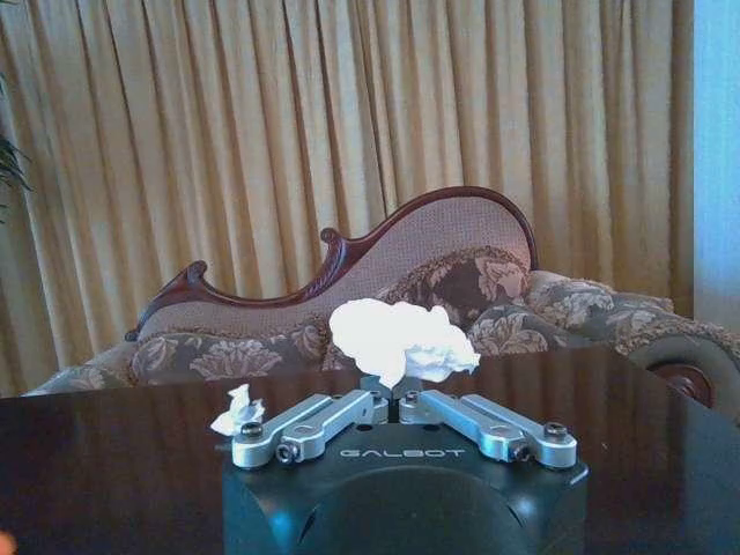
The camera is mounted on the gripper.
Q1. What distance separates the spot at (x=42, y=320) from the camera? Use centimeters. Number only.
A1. 241.5

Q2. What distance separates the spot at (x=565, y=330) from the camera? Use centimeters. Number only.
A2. 115.6

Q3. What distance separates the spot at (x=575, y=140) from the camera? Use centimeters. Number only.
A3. 226.0

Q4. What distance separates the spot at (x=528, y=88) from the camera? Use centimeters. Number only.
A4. 222.2

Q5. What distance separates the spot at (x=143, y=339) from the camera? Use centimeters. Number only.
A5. 165.3

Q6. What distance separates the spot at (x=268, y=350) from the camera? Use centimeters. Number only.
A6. 162.9

